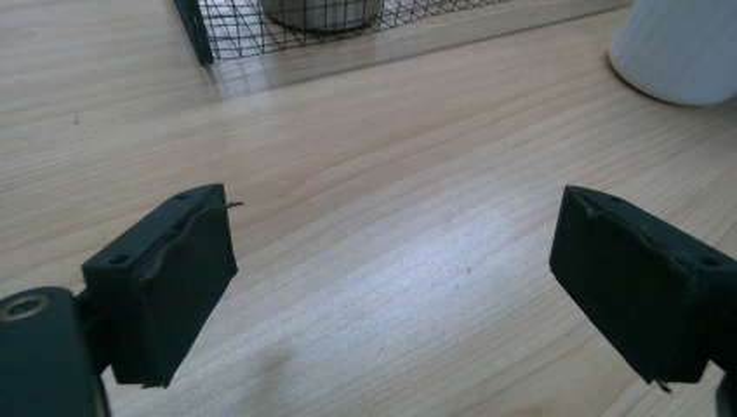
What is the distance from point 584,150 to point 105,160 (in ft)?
0.808

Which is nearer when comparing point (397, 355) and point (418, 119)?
point (397, 355)

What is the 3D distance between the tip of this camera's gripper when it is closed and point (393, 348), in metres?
0.056

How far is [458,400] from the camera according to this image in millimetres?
130

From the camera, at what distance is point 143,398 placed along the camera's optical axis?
12.1cm

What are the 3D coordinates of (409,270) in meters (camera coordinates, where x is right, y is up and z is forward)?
(0.017, -0.025, 0.157)

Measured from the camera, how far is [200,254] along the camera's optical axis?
0.084 m

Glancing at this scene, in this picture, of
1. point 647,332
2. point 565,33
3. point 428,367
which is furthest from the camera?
point 565,33

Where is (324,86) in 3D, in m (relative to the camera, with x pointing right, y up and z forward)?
(-0.026, 0.072, 0.221)

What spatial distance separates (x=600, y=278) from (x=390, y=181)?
0.112 m

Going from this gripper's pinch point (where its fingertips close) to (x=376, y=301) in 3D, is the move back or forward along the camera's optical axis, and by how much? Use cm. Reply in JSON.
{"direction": "forward", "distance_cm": 3.7}

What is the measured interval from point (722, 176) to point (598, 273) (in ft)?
0.631

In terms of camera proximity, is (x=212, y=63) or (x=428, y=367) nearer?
(x=428, y=367)

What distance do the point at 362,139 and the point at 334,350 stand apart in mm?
107

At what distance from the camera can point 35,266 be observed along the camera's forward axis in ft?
0.473

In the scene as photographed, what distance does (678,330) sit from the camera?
2.54 inches

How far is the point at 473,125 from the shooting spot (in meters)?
0.212

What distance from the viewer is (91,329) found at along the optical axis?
0.203 ft

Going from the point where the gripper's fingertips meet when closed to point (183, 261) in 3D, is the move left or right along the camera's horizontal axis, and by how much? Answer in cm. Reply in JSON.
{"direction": "left", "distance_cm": 4.8}

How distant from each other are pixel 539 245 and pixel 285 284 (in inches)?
4.42

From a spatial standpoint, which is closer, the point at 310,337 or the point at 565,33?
the point at 310,337

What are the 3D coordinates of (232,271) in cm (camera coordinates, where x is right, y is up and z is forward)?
(-3.7, -1.7, 10.1)

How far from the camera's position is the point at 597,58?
0.266 metres

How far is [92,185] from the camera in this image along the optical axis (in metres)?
0.168

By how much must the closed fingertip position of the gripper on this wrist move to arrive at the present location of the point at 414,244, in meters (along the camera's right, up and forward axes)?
(0.010, -0.013, 0.053)

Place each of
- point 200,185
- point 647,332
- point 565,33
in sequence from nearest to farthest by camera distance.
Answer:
point 647,332 < point 200,185 < point 565,33

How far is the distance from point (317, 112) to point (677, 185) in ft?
0.647
